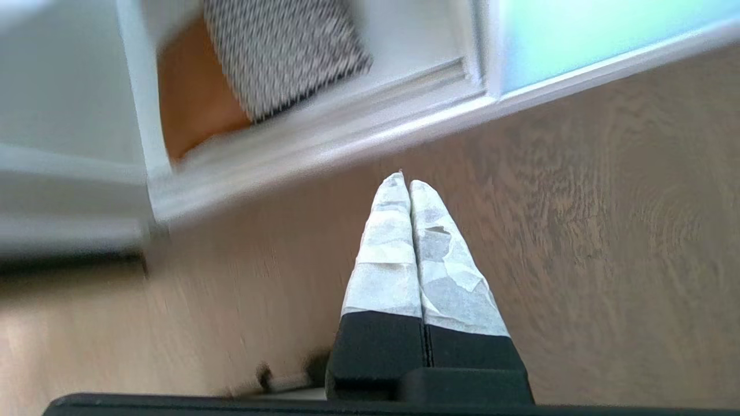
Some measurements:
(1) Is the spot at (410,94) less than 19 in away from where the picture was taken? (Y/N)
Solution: N
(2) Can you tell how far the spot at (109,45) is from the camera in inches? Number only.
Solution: 32.2
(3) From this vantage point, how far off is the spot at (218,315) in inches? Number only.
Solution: 33.8
